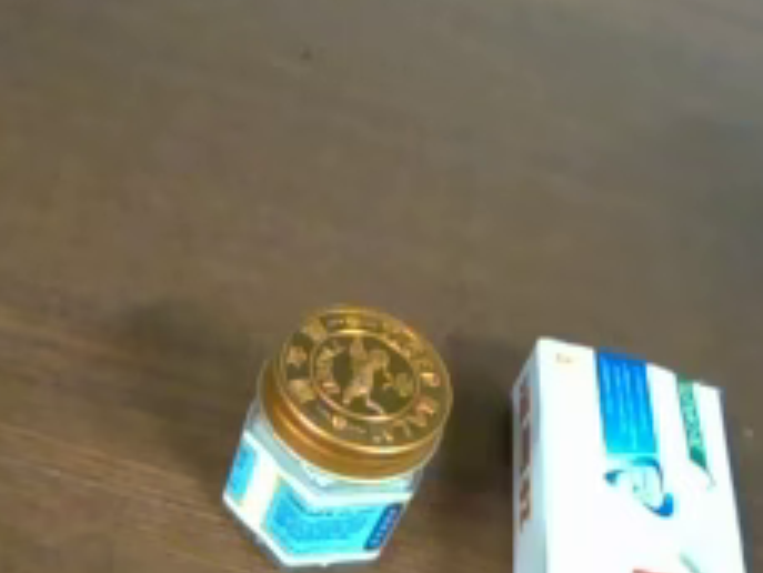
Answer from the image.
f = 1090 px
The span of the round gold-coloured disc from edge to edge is 3.8 cm.
